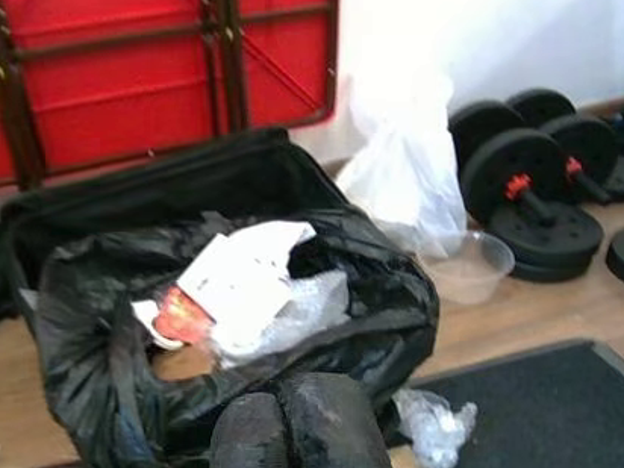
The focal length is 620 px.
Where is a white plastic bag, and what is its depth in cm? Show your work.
Location: (402, 179)
Edge pixels: (346, 165), (455, 165)
Size in the image = 455 − 346 = 109 px
Physical size ≈ 21.4 cm
Depth = focal length × physical size / size in the image = 620 × 21.4 / 109 = 121.7 cm
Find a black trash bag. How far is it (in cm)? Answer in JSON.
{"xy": [135, 424], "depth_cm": 66.6}
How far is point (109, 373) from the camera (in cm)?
70.3
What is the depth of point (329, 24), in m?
1.186
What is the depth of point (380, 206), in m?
1.247
